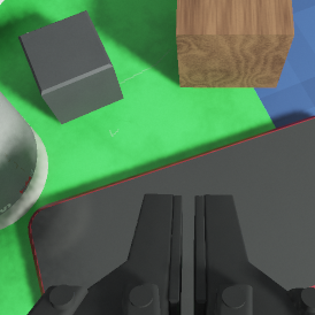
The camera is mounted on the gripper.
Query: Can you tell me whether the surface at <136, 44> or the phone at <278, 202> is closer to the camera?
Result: the phone at <278, 202>
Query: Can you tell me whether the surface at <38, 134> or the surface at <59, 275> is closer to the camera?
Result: the surface at <59, 275>
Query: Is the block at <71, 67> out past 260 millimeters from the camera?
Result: no
